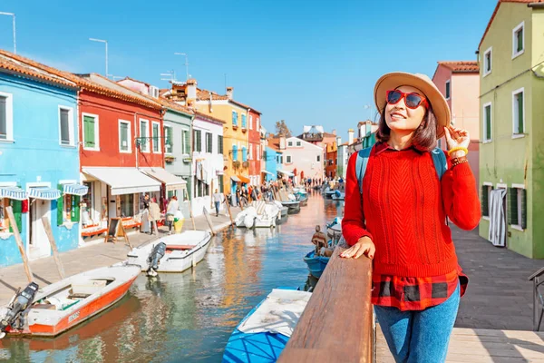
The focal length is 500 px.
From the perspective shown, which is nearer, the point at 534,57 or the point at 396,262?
the point at 396,262

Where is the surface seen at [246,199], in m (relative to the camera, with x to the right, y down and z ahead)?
(-1.99, 1.36, 38.81)

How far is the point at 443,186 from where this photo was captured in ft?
7.07

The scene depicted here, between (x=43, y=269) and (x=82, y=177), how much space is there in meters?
4.86

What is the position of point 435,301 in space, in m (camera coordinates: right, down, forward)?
(0.70, 0.51, 2.15)

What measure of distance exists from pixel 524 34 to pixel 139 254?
13.0 metres

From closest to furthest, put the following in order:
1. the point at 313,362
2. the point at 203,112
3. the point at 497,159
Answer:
the point at 313,362 < the point at 497,159 < the point at 203,112

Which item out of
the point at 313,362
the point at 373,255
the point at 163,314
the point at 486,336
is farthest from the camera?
the point at 163,314

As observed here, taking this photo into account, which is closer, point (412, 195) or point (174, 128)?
point (412, 195)

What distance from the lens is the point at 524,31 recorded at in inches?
567

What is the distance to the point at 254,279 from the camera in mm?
15133

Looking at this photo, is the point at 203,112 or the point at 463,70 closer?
the point at 463,70

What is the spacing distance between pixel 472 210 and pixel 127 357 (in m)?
8.21

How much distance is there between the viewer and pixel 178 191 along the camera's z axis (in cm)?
2722

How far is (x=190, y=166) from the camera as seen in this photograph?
1137 inches

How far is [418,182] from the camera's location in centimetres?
214

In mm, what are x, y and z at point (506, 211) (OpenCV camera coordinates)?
(7615, 987, 16359)

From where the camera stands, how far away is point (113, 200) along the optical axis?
790 inches

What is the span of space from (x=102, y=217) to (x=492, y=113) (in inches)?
584

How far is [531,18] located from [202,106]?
28.0 metres

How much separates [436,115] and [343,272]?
3.14ft

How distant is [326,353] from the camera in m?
1.13

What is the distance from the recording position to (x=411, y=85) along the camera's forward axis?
2363 millimetres
